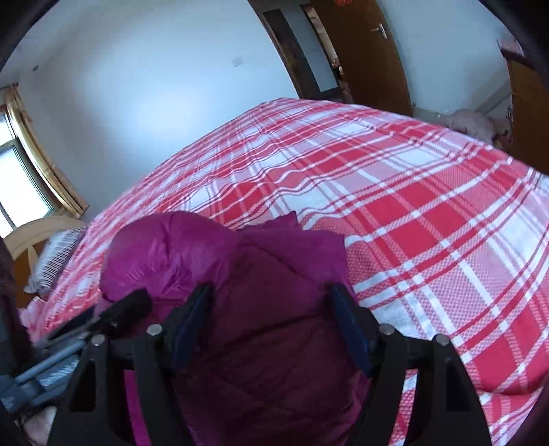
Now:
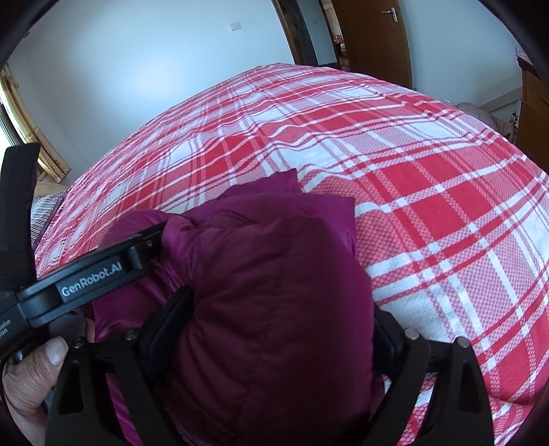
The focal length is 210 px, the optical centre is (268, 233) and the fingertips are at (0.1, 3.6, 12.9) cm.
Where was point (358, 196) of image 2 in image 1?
[344, 231]
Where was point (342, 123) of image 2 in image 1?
[336, 164]
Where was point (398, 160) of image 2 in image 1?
[380, 195]
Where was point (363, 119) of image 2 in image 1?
[354, 158]
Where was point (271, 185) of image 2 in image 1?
[277, 225]
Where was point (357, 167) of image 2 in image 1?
[345, 206]
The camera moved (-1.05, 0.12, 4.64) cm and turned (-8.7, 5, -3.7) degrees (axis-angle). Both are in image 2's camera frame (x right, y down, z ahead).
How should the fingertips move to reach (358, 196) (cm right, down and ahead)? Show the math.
In image 1: (344, 231)
Lens distortion: too large to triangulate
Depth ≈ 14.7 cm
Right of the camera ≈ 6.8 cm
Down from the camera ≈ -2.8 cm
Offset = (right, down, depth) - fingertips = (6.8, -2.8, 14.7) - (0.1, 3.6, 12.9) = (6.7, -6.4, 1.8) cm
Between the fingers? no
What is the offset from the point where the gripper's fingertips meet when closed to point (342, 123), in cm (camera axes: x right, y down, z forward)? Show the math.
In image 1: (336, 164)
Lens distortion: too large to triangulate
Depth ≈ 22.6 cm
Right of the camera ≈ 9.3 cm
Down from the camera ≈ -13.7 cm
Offset = (right, down, depth) - fingertips = (9.3, -13.7, 22.6) - (0.1, 3.6, 12.9) = (9.2, -17.3, 9.7) cm
Between the fingers? no
